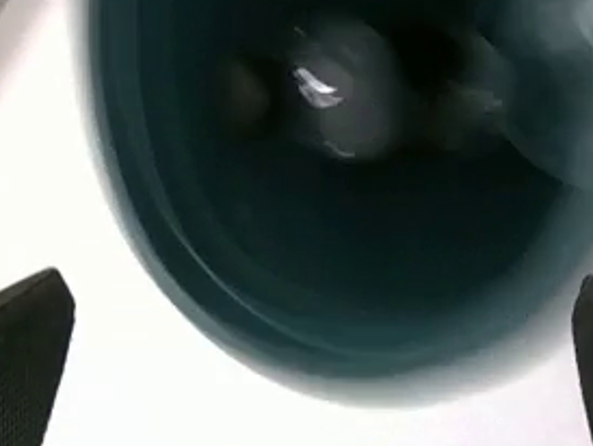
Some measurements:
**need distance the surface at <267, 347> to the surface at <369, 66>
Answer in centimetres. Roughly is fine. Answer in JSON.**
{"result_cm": 16}

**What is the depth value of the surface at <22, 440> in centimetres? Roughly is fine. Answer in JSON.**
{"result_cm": 13}

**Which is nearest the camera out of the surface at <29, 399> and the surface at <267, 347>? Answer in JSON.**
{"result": "surface at <29, 399>"}

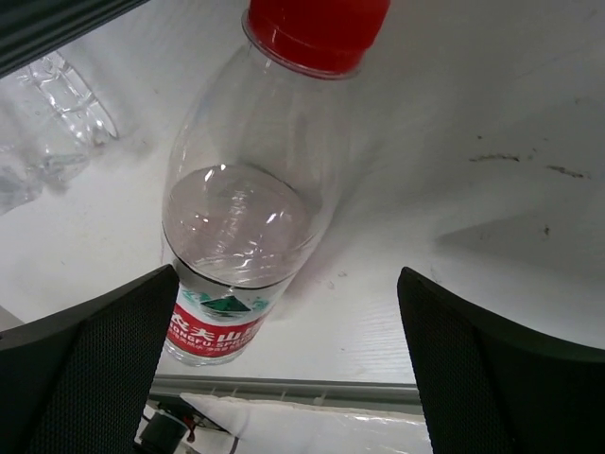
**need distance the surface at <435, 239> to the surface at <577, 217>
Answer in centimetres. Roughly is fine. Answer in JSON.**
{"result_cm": 5}

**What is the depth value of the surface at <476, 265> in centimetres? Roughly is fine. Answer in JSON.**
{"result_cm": 16}

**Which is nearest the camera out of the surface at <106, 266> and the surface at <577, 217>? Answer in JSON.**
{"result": "surface at <577, 217>"}

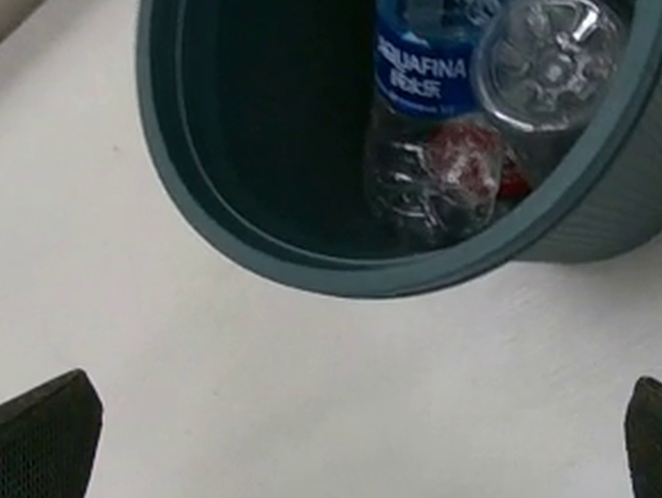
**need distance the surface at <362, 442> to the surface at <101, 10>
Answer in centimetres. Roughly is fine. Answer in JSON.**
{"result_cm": 43}

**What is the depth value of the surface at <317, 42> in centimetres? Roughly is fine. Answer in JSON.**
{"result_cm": 45}

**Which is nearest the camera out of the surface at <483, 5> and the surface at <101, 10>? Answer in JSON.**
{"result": "surface at <483, 5>"}

